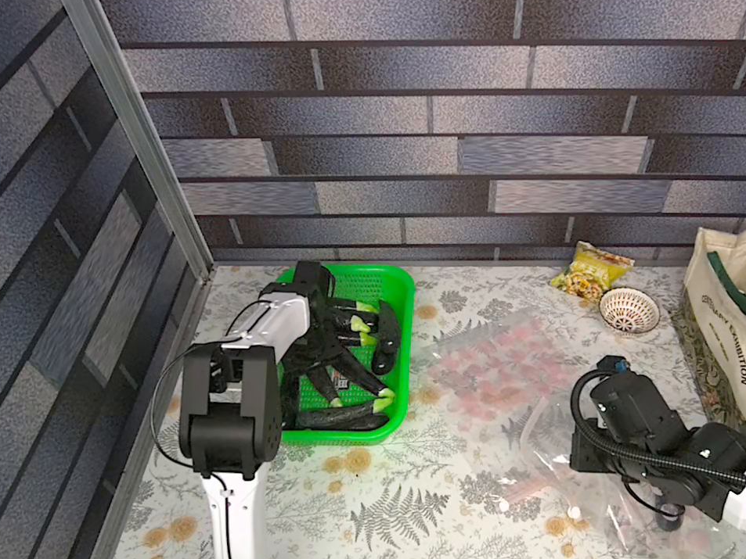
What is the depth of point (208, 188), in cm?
112.1
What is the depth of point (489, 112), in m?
1.014
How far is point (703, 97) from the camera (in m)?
0.989
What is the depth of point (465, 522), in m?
0.885
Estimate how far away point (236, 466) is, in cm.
60.0
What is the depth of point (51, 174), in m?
0.792
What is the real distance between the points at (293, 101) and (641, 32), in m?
0.587
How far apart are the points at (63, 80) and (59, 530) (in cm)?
65.4
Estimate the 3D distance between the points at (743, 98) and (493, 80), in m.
0.438
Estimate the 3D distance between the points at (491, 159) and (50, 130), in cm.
70.3
